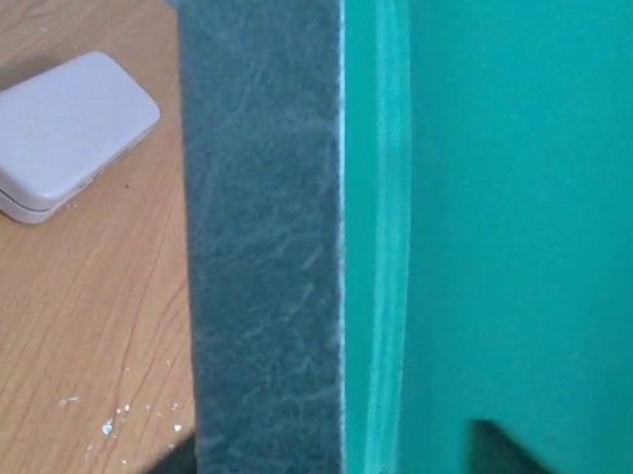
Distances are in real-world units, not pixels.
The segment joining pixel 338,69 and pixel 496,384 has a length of 8 centimetres.
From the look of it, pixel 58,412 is 27 centimetres from the camera.
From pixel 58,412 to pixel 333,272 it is 27 centimetres.
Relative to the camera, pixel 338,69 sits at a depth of 6 centimetres.
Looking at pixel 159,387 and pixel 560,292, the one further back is pixel 159,387.
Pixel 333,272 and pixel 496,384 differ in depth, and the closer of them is pixel 333,272.
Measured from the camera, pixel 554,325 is 11 centimetres away.
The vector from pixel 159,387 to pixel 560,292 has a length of 27 centimetres.
